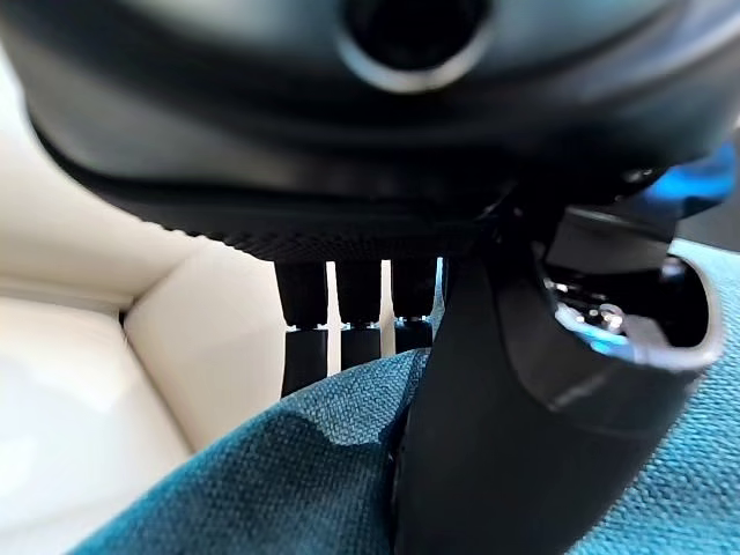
Is it more than 0.055 metres from the camera to the spot at (687, 509)?
Answer:
yes
the depth at the spot at (328, 533)? Measure in m.
Answer:
0.076 metres
Work out how far the spot at (288, 256) is from the spot at (238, 525). Measure in m.
Answer:
0.059 metres
